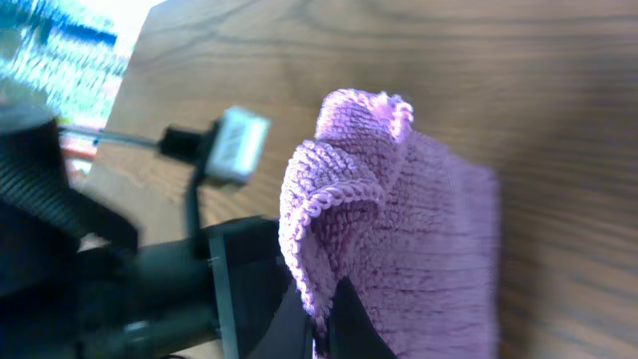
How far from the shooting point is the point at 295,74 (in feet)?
1.061

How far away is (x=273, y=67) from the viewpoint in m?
0.350

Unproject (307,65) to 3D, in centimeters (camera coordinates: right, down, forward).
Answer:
(-0.8, -11.0, 31.6)

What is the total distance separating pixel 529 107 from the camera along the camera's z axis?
0.184 metres

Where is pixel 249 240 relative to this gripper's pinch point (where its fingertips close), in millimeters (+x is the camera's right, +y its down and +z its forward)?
(-29, -7, 50)

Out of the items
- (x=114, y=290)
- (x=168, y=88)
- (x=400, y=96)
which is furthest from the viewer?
(x=168, y=88)

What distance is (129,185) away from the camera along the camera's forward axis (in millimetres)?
518

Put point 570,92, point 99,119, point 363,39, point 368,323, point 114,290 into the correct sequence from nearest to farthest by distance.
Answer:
point 368,323 < point 114,290 < point 570,92 < point 363,39 < point 99,119

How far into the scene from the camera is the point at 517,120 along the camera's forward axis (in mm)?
187

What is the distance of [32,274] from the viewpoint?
11.7cm

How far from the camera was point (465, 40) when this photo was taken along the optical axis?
0.219m

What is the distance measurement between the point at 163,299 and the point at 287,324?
102 millimetres

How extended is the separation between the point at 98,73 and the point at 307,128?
78.5 centimetres

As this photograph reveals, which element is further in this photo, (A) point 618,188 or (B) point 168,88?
(B) point 168,88

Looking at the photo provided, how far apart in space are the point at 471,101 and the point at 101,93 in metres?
0.921

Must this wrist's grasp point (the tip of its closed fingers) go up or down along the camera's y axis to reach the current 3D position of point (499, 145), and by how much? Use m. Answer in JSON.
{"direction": "up", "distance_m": 0.054}

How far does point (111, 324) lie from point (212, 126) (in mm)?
104

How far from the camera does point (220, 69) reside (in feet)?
1.388

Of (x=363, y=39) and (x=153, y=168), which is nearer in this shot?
(x=363, y=39)

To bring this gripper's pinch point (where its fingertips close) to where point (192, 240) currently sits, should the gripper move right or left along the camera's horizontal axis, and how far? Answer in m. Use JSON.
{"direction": "left", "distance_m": 0.064}

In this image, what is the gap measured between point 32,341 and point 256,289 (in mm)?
86

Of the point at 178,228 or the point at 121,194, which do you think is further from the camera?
the point at 121,194

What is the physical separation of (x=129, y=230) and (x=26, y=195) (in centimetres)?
4.3

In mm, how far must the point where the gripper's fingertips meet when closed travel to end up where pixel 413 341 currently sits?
74

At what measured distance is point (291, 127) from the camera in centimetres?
30.8

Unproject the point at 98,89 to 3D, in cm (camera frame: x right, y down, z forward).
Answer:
(-56.0, -22.9, 82.4)

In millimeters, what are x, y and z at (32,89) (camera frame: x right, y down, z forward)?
(-664, -208, 749)
